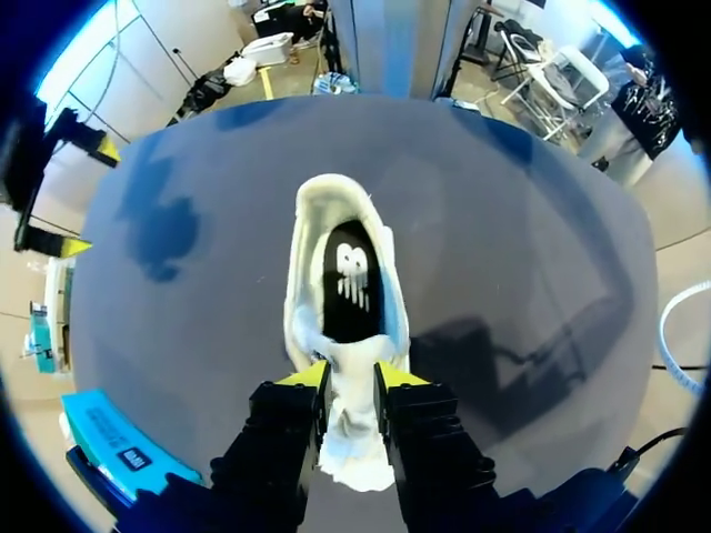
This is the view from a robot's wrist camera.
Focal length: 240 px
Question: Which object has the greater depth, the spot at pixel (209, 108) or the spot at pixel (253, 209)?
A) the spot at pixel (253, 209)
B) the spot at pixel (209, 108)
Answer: B) the spot at pixel (209, 108)

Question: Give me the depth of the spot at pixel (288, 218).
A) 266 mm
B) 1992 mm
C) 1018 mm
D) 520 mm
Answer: A) 266 mm

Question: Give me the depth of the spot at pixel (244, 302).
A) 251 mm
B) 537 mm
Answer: A) 251 mm

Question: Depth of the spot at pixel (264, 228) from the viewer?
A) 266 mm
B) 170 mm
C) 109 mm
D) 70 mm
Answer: A) 266 mm

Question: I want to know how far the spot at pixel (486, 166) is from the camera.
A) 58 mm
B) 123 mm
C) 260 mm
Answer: C) 260 mm

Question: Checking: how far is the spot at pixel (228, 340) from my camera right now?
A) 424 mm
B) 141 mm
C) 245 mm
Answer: C) 245 mm

